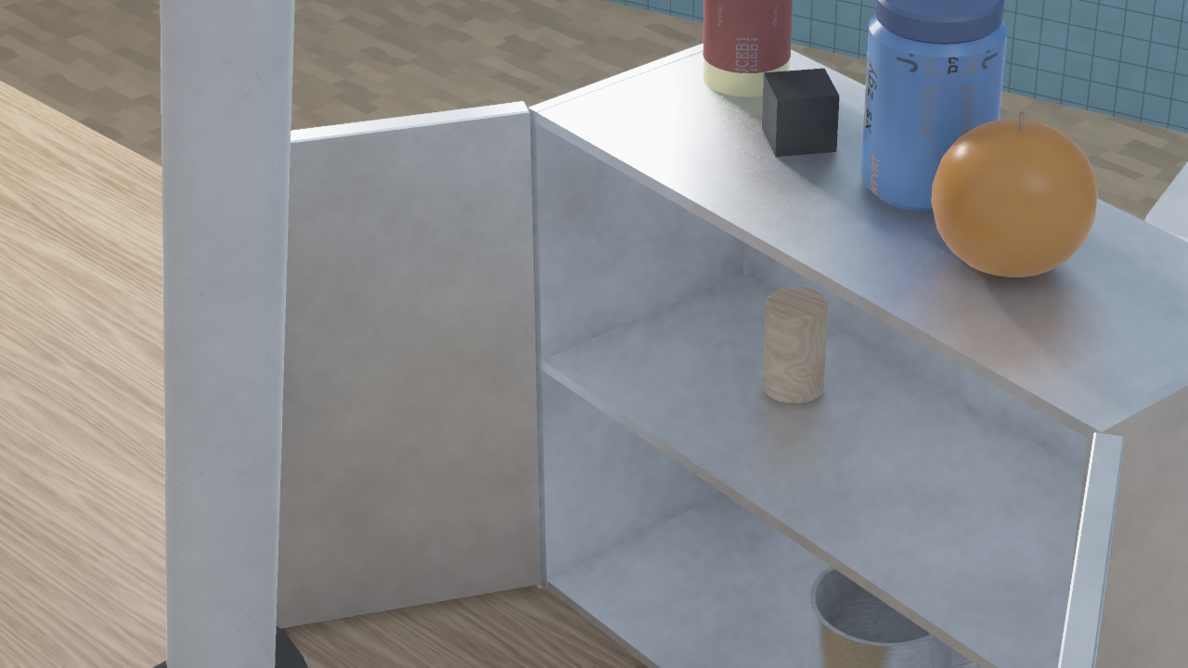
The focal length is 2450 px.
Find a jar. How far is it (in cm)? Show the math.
Pixel: (927, 90)
Opposite edges: (865, 100), (1000, 108)
Size in pixels = sqrt((1000 - 865)^2 + (108 - 100)^2) = 135 px
True size: about 6.9 cm
Distance = focal length * true size / size in pixels = 2450 * 6.9 / 135 = 125.2 cm
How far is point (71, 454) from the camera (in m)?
1.721
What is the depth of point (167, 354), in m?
1.148
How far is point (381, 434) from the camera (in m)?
1.491
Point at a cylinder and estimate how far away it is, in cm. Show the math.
Pixel: (794, 344)
Opposite edges: (793, 403), (797, 287)
Size in pixels = sqrt((797 - 793)^2 + (403 - 287)^2) = 116 px
True size: about 6.8 cm
Distance = focal length * true size / size in pixels = 2450 * 6.8 / 116 = 143.6 cm
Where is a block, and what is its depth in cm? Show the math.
Pixel: (800, 112)
Opposite edges: (797, 71), (804, 154)
Size in pixels = sqrt((804 - 797)^2 + (154 - 71)^2) = 83 px
True size: about 4.7 cm
Distance = focal length * true size / size in pixels = 2450 * 4.7 / 83 = 138.7 cm
